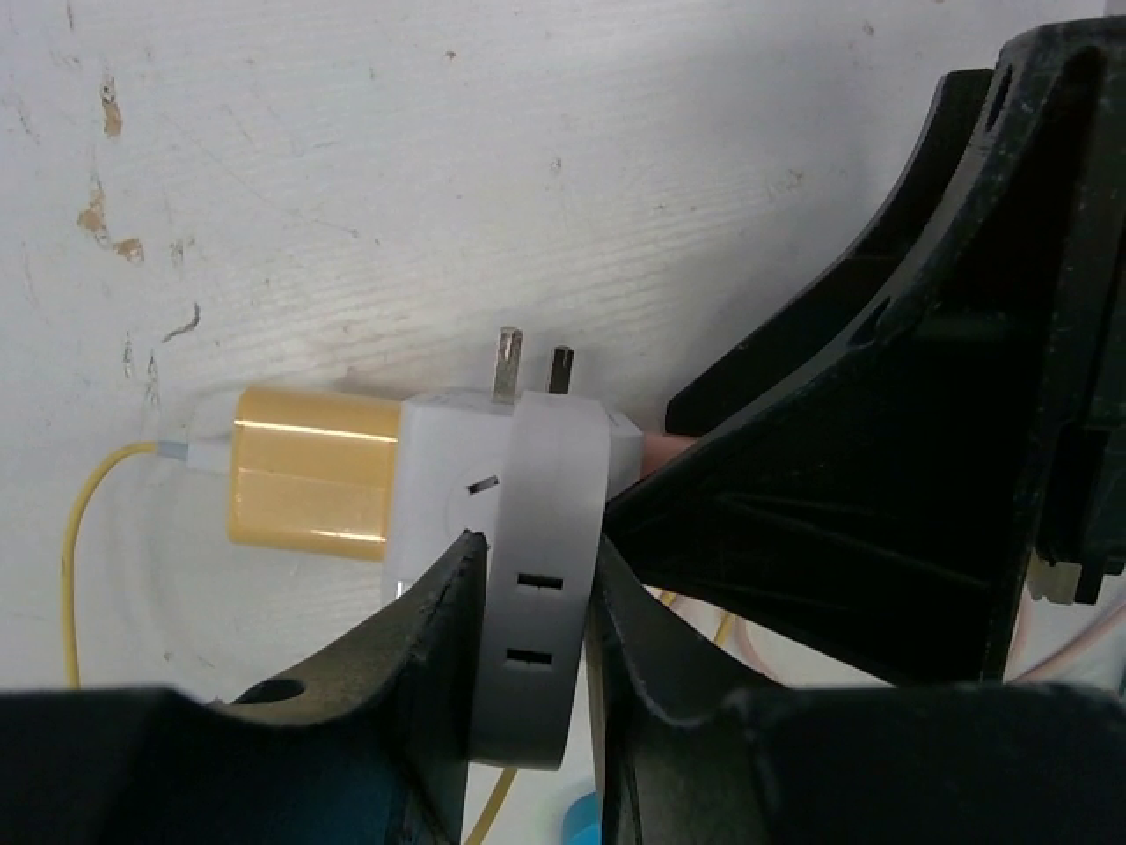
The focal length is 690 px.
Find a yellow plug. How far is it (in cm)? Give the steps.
Pixel: (310, 453)
Edge pixels: (301, 549), (321, 392)
Size in the image = sqrt((321 - 301)**2 + (549 - 392)**2) = 158 px
Actual size ~ 4.1 cm
Distance = focal length * actual size / size in the image = 690 * 4.1 / 158 = 17.9 cm
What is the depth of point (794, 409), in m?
0.120
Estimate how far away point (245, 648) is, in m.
0.226
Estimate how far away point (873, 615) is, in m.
0.124
